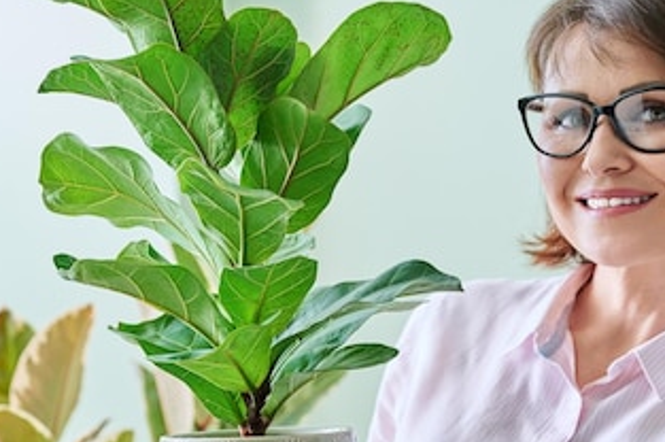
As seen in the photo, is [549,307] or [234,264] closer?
[234,264]

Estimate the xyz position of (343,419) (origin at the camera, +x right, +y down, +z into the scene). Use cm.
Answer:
(2, 35, 301)

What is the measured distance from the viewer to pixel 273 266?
1320 millimetres

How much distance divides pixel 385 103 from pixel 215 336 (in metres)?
1.63

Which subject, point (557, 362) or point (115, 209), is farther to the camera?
point (557, 362)

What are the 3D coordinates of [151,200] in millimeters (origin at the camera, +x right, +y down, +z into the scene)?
(-145, -16, 1390)

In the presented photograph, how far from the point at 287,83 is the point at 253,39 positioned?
70 millimetres

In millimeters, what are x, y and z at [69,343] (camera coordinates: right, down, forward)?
(-419, 195, 2742)

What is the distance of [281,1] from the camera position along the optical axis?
3.08 metres

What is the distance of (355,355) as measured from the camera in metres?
1.40

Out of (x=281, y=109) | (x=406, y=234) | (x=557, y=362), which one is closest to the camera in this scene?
(x=281, y=109)

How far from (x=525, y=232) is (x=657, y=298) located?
1160mm

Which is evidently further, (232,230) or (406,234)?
(406,234)

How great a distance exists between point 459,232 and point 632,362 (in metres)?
1.28

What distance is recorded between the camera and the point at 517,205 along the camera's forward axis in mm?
2879

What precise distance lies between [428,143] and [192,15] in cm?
165

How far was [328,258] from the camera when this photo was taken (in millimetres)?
3022

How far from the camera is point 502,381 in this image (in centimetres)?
172

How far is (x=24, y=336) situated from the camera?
9.31 ft

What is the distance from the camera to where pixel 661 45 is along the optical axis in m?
1.57

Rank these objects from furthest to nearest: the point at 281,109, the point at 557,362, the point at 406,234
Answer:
the point at 406,234 → the point at 557,362 → the point at 281,109

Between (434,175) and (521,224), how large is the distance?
0.18 meters

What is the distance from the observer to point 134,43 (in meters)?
1.36
